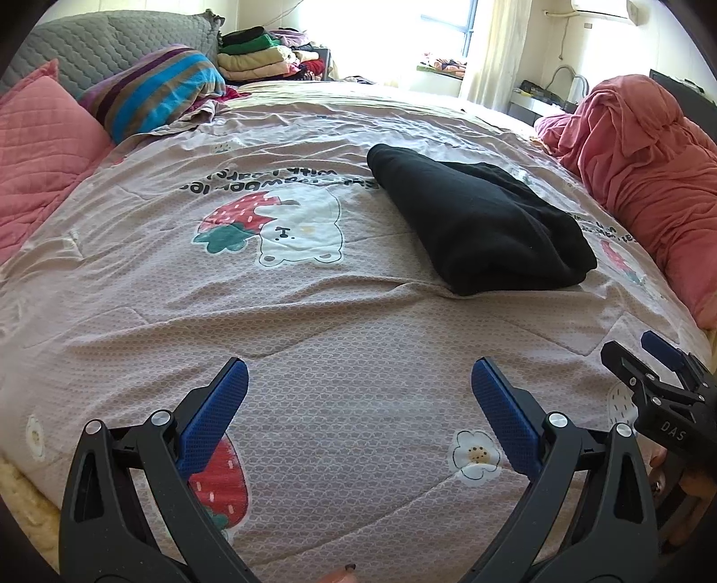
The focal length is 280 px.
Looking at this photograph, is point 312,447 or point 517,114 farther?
point 517,114

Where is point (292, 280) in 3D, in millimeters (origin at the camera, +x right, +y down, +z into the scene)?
(-50, -4, 206)

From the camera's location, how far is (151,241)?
0.720ft

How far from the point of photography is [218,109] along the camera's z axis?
1.987 ft

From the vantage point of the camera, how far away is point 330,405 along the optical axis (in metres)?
0.14

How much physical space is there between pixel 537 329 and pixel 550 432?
161 mm

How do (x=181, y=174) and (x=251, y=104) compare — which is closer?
(x=181, y=174)

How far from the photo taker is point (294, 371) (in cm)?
14.9

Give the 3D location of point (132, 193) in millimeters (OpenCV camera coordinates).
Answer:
(-332, -136, 287)

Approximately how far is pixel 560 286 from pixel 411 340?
173mm

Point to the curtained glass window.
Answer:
(429, 40)

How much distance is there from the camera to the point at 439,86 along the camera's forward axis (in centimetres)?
218.6

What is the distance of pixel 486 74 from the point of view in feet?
6.46

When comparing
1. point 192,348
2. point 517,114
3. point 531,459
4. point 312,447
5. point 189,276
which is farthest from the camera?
point 517,114

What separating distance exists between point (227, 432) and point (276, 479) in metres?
0.04

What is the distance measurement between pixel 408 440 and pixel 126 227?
348 millimetres

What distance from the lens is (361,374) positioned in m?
0.15

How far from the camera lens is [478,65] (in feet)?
6.27
